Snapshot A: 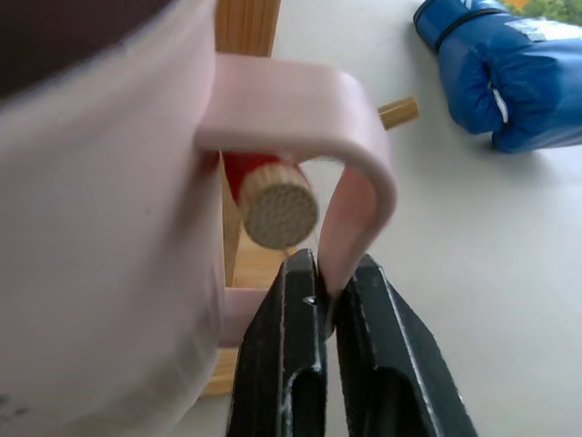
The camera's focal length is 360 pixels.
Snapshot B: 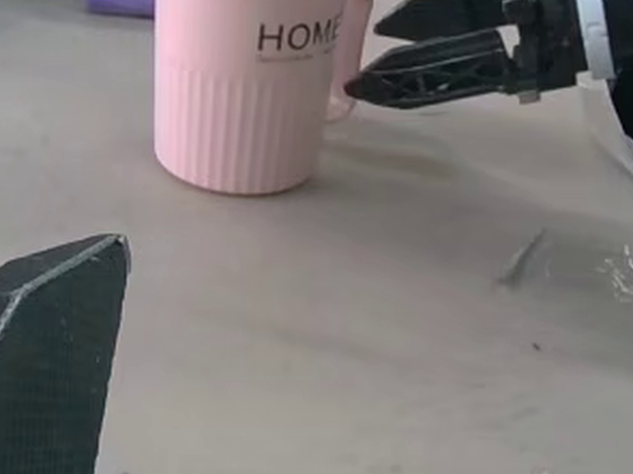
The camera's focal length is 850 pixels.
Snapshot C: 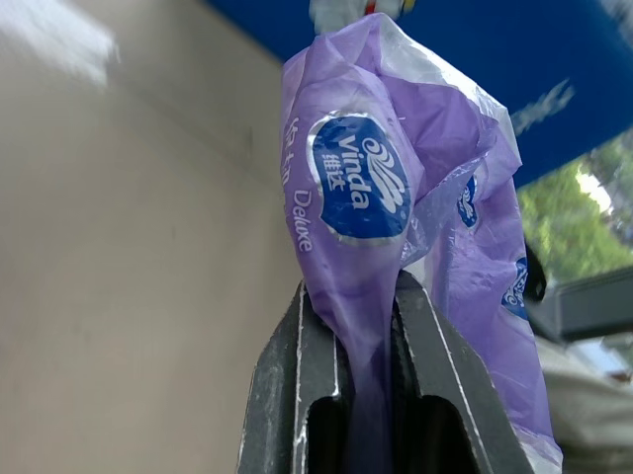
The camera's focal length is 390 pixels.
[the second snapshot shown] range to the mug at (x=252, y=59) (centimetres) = 32.1
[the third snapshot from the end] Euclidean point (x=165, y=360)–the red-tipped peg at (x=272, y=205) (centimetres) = 4.8
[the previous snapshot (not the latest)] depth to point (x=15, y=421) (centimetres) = 7.2
